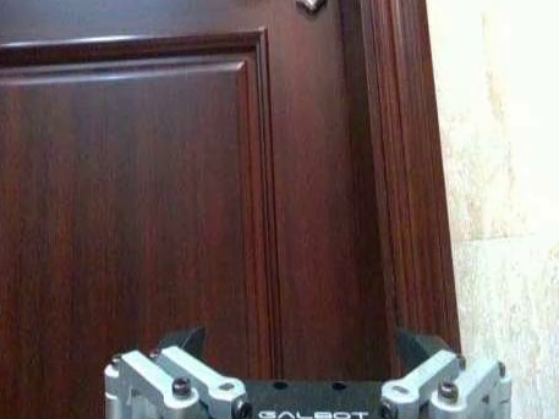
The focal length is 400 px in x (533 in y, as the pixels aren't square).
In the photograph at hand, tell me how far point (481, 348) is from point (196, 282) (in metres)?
0.357

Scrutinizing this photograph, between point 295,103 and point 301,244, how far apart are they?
0.153 m

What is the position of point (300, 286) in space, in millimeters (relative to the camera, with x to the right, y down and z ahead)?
(28, 79, 544)

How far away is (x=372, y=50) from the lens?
0.488 m

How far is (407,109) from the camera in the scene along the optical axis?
1.511 feet

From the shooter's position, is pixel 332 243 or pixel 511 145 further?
pixel 332 243

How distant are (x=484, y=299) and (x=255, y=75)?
14.66 inches

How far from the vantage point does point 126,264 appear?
0.539 m

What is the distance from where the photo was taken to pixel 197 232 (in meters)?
0.548

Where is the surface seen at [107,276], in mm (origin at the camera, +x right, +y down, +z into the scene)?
(-234, 68, 536)

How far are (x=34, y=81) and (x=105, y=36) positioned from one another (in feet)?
0.362

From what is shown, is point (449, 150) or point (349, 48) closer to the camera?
point (449, 150)

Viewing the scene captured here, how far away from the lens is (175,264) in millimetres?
542

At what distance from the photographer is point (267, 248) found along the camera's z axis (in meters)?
0.549

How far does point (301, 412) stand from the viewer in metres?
0.140

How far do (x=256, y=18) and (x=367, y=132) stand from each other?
0.715 ft

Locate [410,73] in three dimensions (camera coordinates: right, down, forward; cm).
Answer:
(15.3, -12.0, 46.5)

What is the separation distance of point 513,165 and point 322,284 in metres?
0.260

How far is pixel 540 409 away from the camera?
44.1 cm

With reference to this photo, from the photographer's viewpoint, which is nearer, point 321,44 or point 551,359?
point 551,359

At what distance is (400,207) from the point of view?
457 mm
